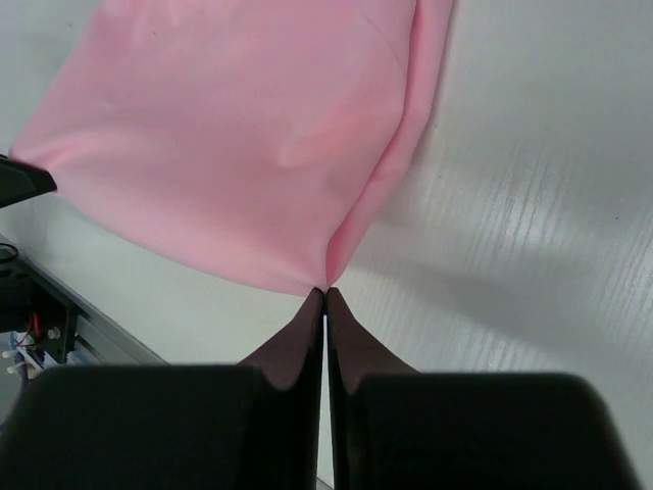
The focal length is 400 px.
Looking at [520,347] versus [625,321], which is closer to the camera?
[625,321]

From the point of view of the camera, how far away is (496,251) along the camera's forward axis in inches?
7.50

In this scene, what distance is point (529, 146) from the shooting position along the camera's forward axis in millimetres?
181

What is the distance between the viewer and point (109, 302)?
0.380 meters

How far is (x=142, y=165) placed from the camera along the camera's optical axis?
254 millimetres

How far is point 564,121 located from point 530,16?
5.1 cm

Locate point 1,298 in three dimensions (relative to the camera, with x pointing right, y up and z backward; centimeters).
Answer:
(-34.9, -5.1, -42.1)

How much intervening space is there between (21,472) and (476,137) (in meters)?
0.202

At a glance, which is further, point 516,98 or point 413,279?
point 413,279

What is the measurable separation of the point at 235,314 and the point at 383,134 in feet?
0.550

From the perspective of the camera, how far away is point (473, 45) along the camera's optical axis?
192 millimetres

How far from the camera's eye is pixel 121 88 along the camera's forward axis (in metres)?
0.290

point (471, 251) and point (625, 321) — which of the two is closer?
point (625, 321)

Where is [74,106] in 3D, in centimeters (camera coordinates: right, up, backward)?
(-18.6, 10.6, -29.0)

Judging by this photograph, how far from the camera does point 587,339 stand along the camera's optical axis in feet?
0.565

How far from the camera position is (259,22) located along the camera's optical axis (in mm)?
243

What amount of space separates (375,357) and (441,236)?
0.133 m
